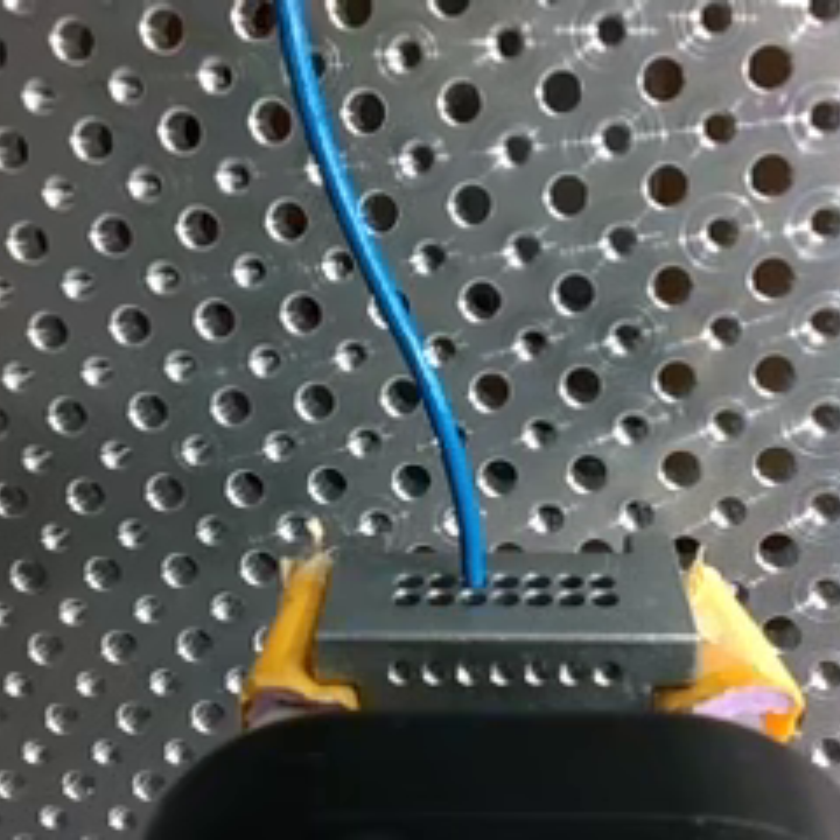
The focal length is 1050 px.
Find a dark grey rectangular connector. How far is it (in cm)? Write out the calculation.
Location: (572, 638)
Edge pixels: (315, 636), (689, 622)
Size in pixels = sqrt((689 - 315)**2 + (636 - 622)**2) = 374 px
Physical size ~ 4.3 cm
Depth = focal length * physical size / size in pixels = 1050 * 4.3 / 374 = 12.1 cm
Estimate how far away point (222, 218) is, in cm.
22.7
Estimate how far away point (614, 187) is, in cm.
21.4
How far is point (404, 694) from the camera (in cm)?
12.2
